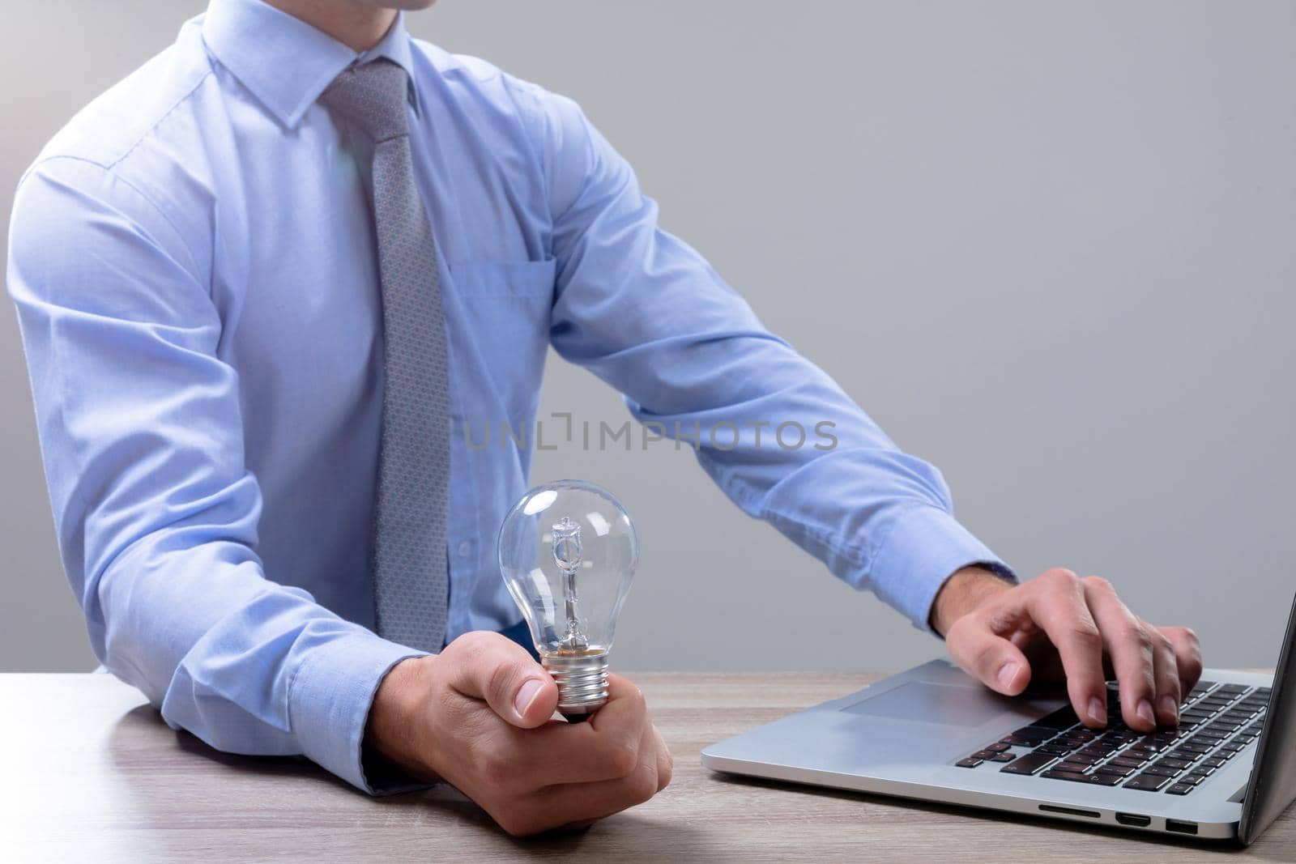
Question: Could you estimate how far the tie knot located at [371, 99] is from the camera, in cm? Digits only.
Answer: 121.6

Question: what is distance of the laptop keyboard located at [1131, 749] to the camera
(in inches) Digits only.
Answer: 35.3

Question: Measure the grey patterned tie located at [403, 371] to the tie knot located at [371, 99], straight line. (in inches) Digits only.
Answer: 7.4

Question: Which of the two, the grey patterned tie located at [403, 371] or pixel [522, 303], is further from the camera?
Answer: pixel [522, 303]

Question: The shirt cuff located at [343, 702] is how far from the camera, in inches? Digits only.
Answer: 34.7

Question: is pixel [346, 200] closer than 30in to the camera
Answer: no

